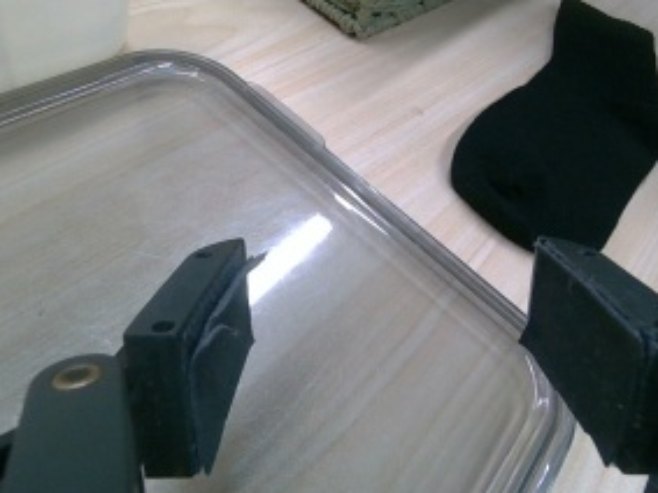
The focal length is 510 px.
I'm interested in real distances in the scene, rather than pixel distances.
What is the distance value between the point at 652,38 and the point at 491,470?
0.344 metres

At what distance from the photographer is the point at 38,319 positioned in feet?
0.447

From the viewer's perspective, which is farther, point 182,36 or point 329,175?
point 182,36

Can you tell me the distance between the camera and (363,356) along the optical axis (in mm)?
156

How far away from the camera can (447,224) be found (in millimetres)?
199

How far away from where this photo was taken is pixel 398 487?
136 mm

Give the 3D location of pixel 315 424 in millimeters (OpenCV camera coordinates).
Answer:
(-4, 49, 140)

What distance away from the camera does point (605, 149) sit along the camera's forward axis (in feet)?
0.833

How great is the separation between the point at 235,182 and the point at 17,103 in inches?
3.04

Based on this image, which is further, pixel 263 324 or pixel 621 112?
pixel 621 112

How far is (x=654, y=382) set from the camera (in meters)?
0.064

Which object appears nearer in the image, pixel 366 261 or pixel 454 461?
pixel 454 461

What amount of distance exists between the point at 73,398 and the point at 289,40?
0.214 meters

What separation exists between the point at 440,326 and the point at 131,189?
0.113m

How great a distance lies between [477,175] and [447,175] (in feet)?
0.042

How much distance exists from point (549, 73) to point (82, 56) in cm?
24.1

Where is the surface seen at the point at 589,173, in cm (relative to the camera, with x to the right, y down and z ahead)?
(12.6, -3.5, 23.8)

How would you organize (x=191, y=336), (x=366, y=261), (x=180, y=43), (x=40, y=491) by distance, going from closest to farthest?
(x=40, y=491) → (x=191, y=336) → (x=366, y=261) → (x=180, y=43)

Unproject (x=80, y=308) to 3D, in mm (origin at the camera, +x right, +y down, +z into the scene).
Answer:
(-69, 17, 141)

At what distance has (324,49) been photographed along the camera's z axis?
244 millimetres

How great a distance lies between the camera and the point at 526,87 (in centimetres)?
26.9

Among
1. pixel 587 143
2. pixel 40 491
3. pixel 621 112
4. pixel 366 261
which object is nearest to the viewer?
pixel 40 491

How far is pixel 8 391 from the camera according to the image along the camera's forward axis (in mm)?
125
